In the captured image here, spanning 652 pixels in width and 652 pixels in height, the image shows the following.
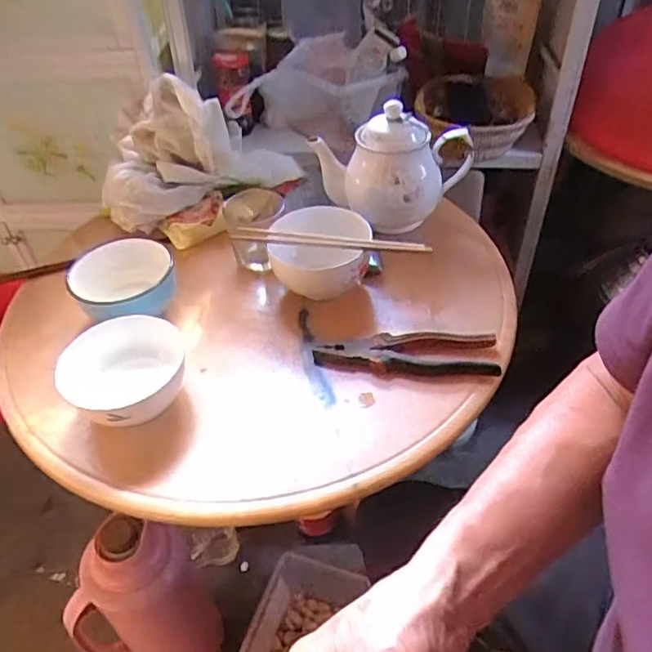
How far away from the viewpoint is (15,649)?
2.984 ft

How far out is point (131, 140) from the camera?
0.781 metres

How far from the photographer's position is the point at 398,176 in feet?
2.335

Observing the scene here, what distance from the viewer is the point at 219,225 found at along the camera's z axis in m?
0.791

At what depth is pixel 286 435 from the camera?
0.576 metres

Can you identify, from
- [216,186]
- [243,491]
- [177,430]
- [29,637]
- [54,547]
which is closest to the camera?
[243,491]

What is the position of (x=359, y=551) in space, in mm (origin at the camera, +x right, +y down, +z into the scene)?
(59, 390, 1013)

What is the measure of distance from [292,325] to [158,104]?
1.092 feet

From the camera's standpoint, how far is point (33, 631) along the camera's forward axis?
92.9 cm

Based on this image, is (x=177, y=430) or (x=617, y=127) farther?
(x=617, y=127)

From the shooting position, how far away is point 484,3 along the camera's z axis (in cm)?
104.4

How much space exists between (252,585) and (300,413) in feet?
1.778

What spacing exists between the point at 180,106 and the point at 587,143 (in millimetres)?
643

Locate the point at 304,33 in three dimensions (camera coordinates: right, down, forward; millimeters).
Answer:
(-38, -518, 1040)

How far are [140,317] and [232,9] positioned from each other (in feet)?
2.015

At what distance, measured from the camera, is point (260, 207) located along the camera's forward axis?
0.805 m

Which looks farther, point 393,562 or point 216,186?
point 393,562

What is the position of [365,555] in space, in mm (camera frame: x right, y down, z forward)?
(69, 399, 1017)

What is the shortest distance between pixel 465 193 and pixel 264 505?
65.2 cm

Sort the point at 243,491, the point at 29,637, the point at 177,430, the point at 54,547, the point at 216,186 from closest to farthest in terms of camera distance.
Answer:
the point at 243,491 < the point at 177,430 < the point at 216,186 < the point at 29,637 < the point at 54,547

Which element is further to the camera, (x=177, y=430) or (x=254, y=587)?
(x=254, y=587)

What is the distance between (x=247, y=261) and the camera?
0.750m

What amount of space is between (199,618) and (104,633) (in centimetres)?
14.1
